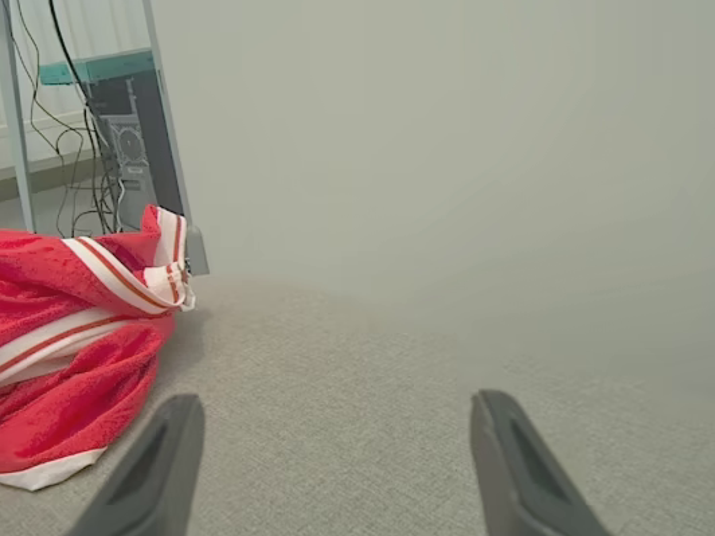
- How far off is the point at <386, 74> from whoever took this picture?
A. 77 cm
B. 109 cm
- A
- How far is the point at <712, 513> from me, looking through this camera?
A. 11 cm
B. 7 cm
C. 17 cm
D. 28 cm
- D
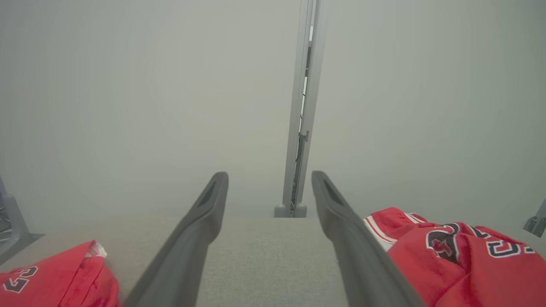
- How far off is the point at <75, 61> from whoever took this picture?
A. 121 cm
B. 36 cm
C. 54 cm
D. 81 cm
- C
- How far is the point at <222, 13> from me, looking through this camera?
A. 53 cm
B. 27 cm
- A
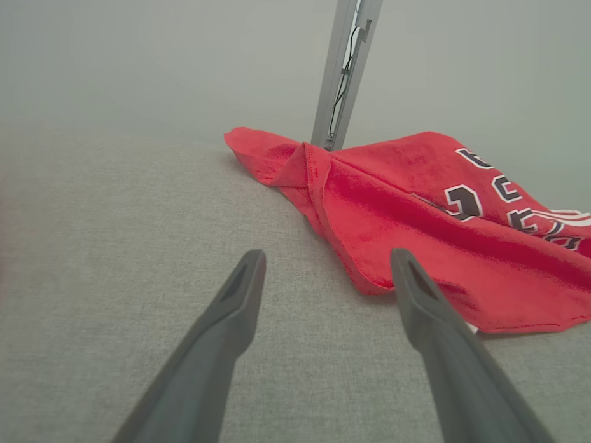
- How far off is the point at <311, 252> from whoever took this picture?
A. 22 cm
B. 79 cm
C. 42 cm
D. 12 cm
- A
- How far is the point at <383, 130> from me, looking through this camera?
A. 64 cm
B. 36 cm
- A
